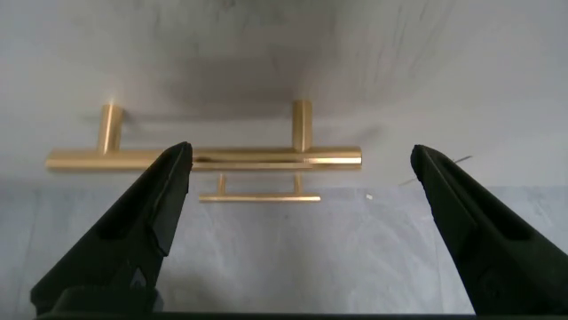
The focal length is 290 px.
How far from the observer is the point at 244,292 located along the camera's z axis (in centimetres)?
49.7

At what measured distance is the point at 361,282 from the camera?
1.623 ft

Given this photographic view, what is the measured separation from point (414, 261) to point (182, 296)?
0.41 meters

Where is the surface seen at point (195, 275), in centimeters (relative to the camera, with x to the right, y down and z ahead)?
(-15.3, 20.4, 50.8)

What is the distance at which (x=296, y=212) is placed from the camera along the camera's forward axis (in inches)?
20.80

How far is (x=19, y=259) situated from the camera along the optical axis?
538 mm

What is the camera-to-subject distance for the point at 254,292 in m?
0.50

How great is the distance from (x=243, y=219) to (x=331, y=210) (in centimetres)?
16.0

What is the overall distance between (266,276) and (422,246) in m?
0.28

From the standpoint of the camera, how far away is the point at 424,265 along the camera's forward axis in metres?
0.50

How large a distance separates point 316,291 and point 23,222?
569 millimetres

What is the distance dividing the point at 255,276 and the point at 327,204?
0.590ft

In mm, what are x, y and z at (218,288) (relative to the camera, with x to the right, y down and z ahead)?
(-111, 224, 501)

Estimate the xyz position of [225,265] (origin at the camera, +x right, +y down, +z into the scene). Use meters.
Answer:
(-0.100, 0.187, 0.509)

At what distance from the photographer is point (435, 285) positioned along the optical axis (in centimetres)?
49.0

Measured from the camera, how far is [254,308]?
1.595 feet

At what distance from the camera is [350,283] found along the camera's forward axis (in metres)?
0.49

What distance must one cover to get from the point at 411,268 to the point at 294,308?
21.1 centimetres
